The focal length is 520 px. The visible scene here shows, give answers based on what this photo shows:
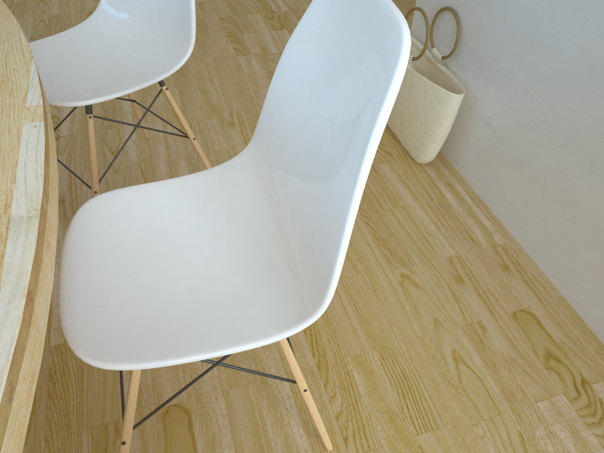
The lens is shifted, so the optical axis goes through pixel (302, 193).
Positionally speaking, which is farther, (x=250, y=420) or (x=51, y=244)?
(x=250, y=420)

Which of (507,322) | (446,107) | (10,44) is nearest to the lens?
(10,44)

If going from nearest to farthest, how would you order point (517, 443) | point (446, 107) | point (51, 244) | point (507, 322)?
point (51, 244), point (517, 443), point (507, 322), point (446, 107)

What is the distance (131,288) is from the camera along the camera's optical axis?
2.79 ft

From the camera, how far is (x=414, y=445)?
112cm

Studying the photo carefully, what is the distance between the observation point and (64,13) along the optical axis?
2719 mm

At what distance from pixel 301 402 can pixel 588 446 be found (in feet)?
2.07

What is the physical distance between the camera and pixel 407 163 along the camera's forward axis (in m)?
1.86

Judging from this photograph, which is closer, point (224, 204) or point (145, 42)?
point (224, 204)

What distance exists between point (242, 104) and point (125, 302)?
1.40 m

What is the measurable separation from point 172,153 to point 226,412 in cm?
98

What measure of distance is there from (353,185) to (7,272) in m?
0.40

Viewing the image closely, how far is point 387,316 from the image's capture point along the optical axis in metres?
1.37

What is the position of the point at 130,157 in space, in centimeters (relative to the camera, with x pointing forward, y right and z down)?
(183, -60, -13)

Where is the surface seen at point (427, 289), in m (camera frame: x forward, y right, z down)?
(1.44, 0.35, 0.26)

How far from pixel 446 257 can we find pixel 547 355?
0.37 m

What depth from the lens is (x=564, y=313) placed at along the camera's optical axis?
1.39m

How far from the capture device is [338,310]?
1379 mm

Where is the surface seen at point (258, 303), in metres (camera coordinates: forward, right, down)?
(0.83, -0.07, 0.17)

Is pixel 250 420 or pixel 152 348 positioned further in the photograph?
pixel 250 420

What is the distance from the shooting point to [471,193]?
1.75 m

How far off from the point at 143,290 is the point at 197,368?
18.5 inches

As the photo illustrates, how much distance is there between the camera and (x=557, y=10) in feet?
4.18
